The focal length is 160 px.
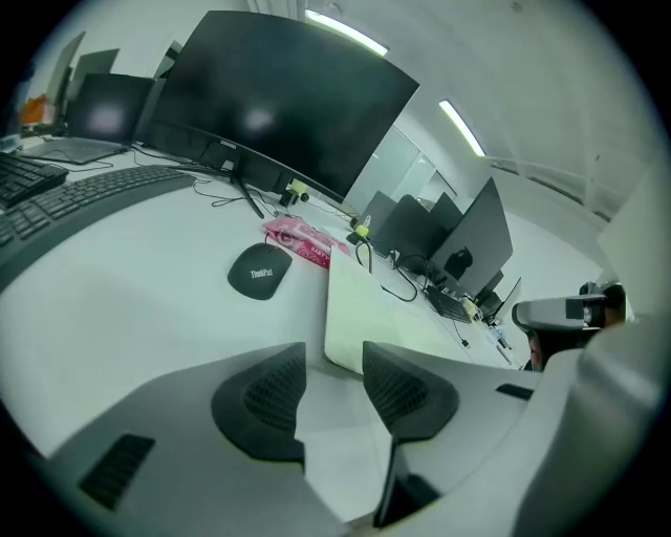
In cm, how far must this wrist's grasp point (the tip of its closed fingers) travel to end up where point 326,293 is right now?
12.8

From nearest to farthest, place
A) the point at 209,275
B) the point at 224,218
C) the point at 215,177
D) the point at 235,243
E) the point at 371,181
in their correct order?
the point at 209,275 → the point at 235,243 → the point at 224,218 → the point at 215,177 → the point at 371,181

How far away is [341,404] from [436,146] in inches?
176.19

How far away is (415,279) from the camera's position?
0.672 metres

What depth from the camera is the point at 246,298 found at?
0.488 feet

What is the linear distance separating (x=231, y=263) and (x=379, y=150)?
11.464 feet

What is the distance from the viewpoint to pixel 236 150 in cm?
29.6

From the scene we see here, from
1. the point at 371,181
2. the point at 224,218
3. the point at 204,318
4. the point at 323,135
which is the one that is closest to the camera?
the point at 204,318

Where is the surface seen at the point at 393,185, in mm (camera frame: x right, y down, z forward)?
(1220, -1715, 3087)

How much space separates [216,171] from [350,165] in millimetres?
384

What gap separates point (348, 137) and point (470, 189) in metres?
5.203

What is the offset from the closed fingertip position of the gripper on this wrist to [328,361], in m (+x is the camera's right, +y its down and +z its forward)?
(-0.015, 0.040, 0.032)

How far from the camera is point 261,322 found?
138mm

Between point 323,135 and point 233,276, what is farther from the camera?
point 323,135

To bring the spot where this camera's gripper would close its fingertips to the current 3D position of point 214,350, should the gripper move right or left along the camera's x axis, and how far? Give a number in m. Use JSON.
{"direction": "left", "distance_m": 0.098}

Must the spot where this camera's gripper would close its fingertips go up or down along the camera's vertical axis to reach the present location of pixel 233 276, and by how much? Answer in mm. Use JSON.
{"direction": "up", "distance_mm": 42}

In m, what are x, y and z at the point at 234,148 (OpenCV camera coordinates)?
(-0.243, -0.280, 0.292)

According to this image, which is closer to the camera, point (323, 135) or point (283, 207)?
point (323, 135)

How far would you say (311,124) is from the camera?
28.2cm

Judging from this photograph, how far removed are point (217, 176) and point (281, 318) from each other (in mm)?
491

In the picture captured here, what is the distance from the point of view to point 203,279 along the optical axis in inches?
5.29

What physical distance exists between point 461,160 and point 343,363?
199.22 inches

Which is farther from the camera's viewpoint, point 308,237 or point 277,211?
point 277,211

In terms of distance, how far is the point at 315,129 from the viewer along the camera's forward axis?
290 mm

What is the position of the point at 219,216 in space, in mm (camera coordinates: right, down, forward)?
(-209, -88, 243)

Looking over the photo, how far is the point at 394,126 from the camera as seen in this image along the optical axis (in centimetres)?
245.6

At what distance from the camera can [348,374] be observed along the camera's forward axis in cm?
13.9
